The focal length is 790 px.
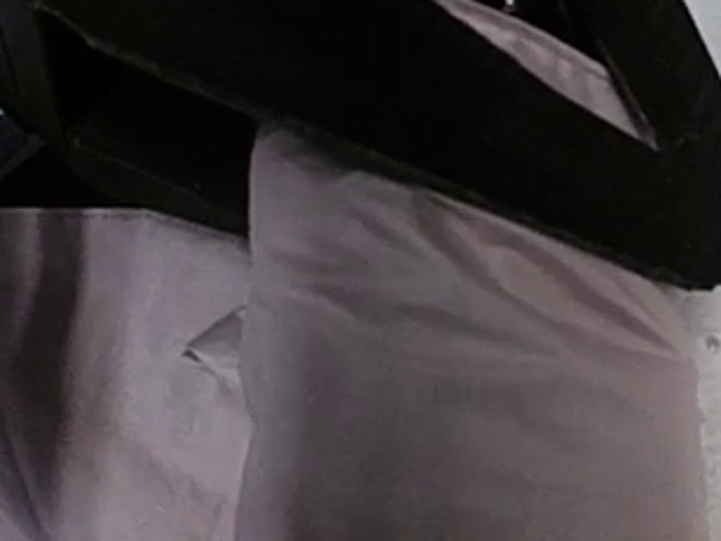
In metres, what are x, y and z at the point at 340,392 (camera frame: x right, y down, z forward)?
(-0.002, 0.012, 0.078)

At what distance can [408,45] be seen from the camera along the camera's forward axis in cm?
6.7

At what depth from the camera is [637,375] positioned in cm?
8.2

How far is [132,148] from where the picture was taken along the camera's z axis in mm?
98

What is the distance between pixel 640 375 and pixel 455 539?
0.027m

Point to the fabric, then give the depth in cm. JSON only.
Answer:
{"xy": [474, 443], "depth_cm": 7.7}

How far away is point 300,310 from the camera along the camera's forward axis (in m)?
0.081

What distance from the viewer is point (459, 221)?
0.257ft

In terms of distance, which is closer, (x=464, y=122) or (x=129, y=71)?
(x=464, y=122)

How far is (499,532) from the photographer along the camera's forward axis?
7.5cm

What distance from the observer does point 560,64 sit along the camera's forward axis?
0.080 metres

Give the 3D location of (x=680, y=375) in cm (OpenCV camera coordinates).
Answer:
(3.7, 1.3, 8.7)

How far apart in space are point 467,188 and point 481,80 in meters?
0.010

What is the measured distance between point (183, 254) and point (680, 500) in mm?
84

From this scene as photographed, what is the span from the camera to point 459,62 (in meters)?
0.069

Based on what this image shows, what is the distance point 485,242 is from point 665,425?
0.030 m
